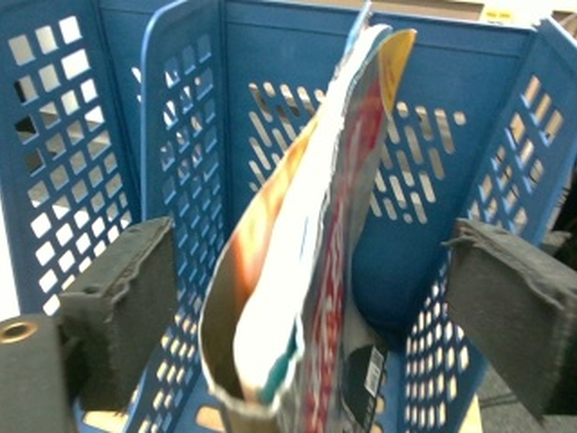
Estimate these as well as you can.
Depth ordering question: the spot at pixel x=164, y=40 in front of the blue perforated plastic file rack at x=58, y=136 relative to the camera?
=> yes
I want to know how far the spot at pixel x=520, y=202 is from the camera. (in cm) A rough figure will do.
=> 17 centimetres
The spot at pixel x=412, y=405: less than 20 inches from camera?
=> yes
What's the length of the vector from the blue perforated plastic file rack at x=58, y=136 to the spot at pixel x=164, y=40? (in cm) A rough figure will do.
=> 12 centimetres
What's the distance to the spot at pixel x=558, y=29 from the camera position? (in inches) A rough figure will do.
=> 7 inches
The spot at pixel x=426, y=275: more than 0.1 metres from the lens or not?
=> yes
